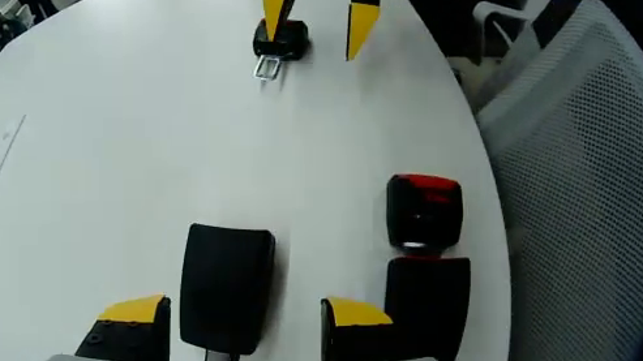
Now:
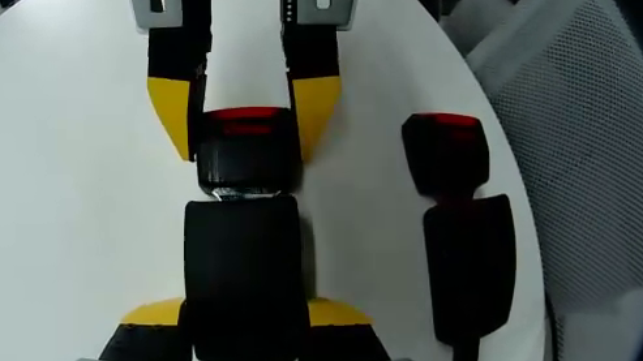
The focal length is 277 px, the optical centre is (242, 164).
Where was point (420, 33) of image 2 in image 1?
[435, 86]
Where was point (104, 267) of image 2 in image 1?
[125, 259]
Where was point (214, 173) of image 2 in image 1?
moved
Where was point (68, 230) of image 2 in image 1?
[101, 225]
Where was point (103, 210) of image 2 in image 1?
[132, 214]
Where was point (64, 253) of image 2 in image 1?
[95, 243]
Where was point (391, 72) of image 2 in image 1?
[395, 126]
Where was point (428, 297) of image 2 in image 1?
hidden
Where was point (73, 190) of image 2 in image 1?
[110, 194]
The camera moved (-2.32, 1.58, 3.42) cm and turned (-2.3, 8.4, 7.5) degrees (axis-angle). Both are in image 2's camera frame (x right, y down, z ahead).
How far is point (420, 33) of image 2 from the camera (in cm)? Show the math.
Same point in image 1: (435, 86)
Lens distortion: too large to triangulate
Estimated depth ≈ 19.0 cm
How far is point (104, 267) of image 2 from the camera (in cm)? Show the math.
Same point in image 1: (125, 259)
Lens distortion: too large to triangulate
Estimated depth ≈ 14.0 cm
